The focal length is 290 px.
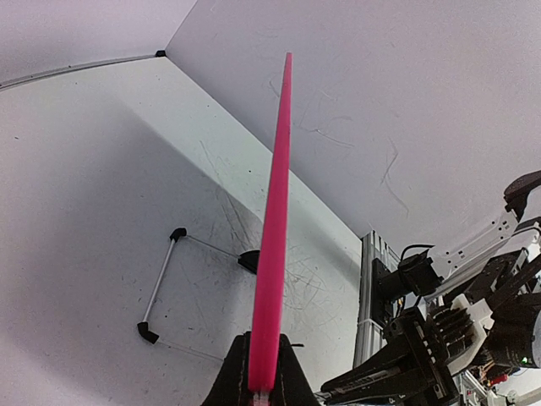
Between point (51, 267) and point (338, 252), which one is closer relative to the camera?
point (51, 267)

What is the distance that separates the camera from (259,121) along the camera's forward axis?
2.282 ft

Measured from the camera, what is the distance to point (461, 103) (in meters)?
0.529

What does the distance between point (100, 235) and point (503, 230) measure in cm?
63.5

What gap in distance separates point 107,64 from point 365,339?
73.4cm

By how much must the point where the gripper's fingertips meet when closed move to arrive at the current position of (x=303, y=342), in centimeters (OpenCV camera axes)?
(6.0, 16.3, 29.4)

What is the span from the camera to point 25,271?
0.679ft

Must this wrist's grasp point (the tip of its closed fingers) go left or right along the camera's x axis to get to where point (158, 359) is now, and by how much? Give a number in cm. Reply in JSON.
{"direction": "left", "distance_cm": 10.7}

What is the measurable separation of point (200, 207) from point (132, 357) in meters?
0.241

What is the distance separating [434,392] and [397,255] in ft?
2.036

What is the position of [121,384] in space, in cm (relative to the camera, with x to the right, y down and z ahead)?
(-13.2, 17.4, 20.8)

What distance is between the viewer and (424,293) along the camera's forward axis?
1.632ft

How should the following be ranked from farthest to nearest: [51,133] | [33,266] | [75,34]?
[75,34]
[51,133]
[33,266]

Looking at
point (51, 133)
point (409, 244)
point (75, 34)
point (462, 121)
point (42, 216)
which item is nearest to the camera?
point (42, 216)

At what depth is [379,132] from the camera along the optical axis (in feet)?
2.047

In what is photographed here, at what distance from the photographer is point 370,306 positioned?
53.4cm

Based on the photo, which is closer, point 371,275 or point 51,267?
point 51,267

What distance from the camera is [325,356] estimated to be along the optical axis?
1.304 feet

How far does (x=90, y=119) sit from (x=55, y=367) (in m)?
0.342

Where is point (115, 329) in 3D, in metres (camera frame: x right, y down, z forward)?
(-0.146, 0.130, 0.239)

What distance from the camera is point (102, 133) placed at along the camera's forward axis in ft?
1.236

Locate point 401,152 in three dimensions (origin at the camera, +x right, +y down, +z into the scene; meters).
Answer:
(0.331, -0.107, 0.627)

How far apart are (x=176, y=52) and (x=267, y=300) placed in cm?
77.2

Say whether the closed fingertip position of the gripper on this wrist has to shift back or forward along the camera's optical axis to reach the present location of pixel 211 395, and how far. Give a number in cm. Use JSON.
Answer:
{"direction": "back", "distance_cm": 3.6}

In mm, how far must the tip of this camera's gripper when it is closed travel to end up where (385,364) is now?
168

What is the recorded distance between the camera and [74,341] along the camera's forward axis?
20.4cm

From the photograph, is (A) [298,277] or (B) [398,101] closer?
(A) [298,277]
